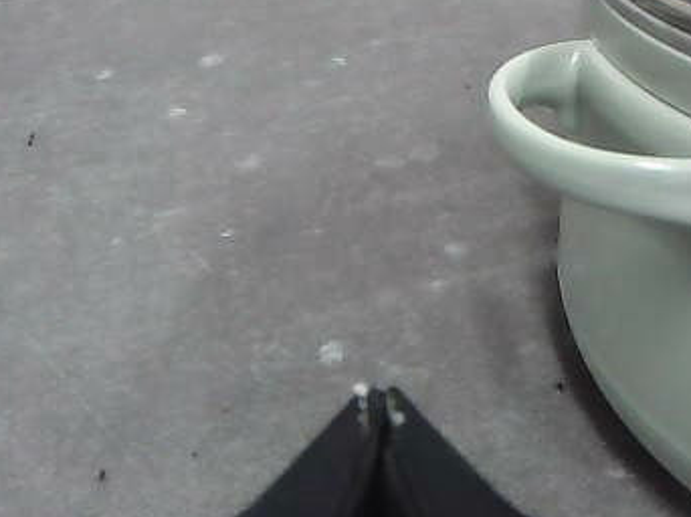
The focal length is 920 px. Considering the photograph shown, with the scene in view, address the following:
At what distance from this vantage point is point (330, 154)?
448 millimetres

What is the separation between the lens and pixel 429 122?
0.465 metres

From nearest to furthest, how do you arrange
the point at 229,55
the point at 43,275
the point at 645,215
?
the point at 645,215 < the point at 43,275 < the point at 229,55

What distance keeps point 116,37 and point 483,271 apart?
1.196 feet

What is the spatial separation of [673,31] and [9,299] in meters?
0.284

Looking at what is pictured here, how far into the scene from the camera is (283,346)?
0.333m

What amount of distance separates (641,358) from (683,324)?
2.4 cm

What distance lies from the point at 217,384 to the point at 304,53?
29.1 cm

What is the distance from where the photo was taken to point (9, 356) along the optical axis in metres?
0.346

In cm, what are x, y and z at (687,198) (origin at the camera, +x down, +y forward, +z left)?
(-1.2, 17.5, -6.6)

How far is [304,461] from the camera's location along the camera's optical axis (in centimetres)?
10.6

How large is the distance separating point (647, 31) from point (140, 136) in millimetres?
340

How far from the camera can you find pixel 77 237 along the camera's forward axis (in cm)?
41.1

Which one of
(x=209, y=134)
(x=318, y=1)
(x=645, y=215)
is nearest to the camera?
(x=645, y=215)

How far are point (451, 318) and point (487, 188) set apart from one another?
0.092m

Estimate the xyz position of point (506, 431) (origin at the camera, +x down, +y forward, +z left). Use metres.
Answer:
(0.054, 0.287, -0.050)

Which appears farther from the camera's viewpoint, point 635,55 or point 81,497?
point 81,497

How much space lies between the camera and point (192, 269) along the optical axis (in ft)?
1.248

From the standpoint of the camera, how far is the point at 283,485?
0.328 feet

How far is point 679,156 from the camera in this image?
185mm

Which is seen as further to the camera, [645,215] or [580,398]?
[580,398]

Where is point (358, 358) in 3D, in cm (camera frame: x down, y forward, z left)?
(3.5, 32.3, -0.5)

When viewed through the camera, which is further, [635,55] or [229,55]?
[229,55]
